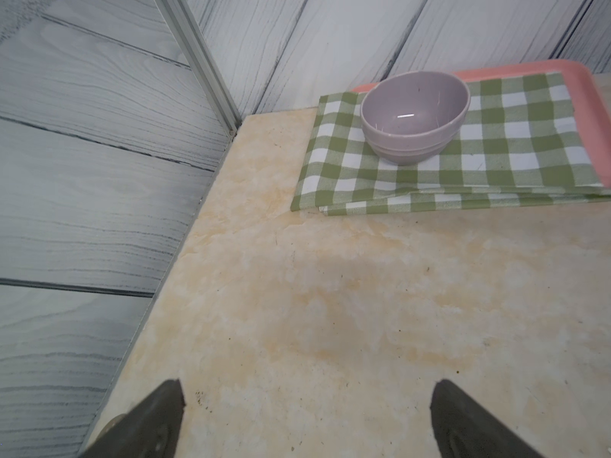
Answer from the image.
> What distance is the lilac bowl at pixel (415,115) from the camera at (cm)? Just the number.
33.0
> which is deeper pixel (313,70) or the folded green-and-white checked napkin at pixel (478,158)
pixel (313,70)
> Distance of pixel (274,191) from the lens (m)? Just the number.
0.359
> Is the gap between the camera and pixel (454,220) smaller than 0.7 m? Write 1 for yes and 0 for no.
1
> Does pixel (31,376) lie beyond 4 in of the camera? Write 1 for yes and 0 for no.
1
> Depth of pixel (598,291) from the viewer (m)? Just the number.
0.217
